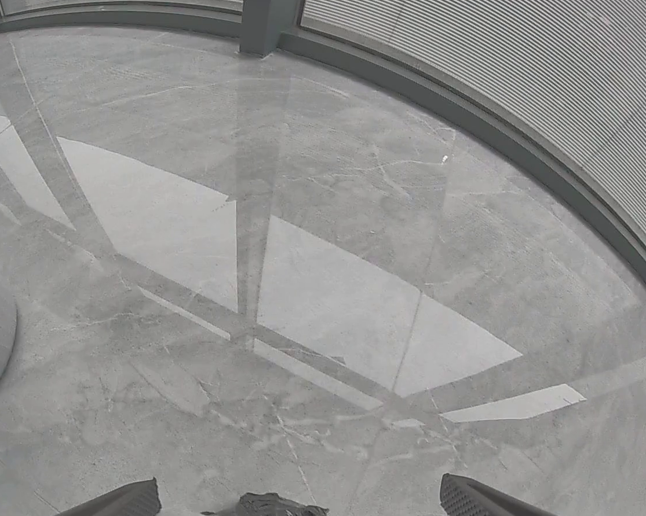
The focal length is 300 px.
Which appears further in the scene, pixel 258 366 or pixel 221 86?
pixel 221 86

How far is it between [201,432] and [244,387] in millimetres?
57

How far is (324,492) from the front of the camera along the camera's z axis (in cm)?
21.3

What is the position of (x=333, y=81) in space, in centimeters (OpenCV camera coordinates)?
(2.6, -36.3, 59.7)

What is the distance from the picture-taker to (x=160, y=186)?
0.359 meters

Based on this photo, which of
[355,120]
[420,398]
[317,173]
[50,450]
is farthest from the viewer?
[355,120]

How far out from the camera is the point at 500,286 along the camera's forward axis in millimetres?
422

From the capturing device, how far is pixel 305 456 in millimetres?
229

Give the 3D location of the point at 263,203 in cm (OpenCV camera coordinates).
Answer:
(-7.4, -7.1, 38.6)

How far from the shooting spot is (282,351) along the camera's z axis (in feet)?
0.931

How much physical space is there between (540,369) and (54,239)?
0.663 meters

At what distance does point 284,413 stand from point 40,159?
499 mm

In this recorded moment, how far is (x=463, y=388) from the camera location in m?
0.312

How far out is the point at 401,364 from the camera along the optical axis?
30.8 centimetres

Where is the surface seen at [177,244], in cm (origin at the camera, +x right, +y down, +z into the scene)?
(-16.4, -2.0, 32.2)

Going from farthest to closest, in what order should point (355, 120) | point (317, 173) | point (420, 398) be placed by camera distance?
point (355, 120) → point (317, 173) → point (420, 398)

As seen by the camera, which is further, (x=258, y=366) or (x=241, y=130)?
(x=241, y=130)

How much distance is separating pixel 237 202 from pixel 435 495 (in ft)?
1.329

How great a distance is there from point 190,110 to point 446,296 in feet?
1.555

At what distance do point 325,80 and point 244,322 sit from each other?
529 mm

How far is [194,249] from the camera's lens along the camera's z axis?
0.325 m

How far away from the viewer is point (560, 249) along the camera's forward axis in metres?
0.519

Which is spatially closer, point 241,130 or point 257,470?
point 257,470
